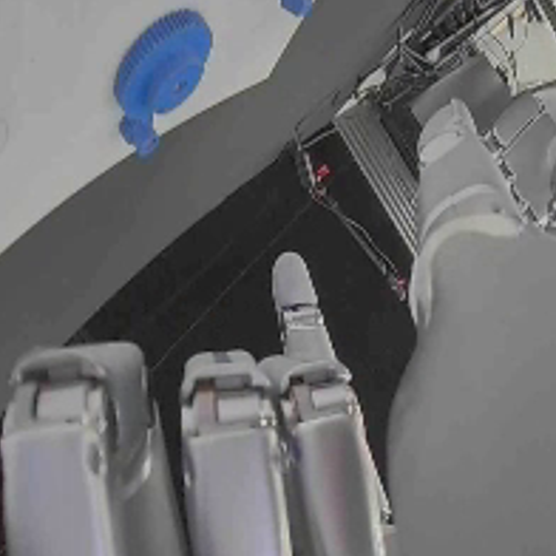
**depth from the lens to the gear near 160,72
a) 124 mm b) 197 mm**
b

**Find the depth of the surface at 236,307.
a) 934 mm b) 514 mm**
a

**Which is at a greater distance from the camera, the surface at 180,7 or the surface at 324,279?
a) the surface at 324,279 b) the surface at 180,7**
a

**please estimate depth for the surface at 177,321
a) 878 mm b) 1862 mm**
a

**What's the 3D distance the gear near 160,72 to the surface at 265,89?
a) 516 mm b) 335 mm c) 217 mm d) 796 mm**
c

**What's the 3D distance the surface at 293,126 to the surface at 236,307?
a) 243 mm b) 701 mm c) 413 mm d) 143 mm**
c

